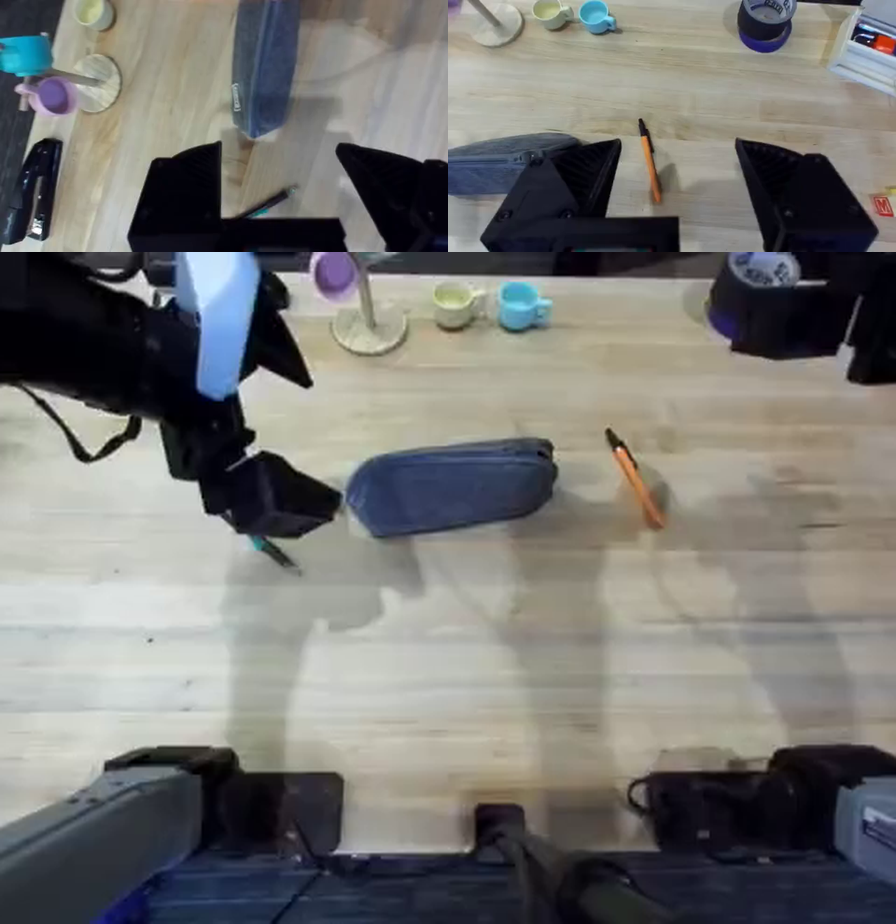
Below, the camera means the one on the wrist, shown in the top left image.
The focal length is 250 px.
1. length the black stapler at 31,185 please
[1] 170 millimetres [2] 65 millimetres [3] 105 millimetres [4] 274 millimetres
1
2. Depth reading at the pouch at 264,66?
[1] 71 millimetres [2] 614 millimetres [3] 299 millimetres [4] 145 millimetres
3
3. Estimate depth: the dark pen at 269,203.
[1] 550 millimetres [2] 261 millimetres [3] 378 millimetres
3
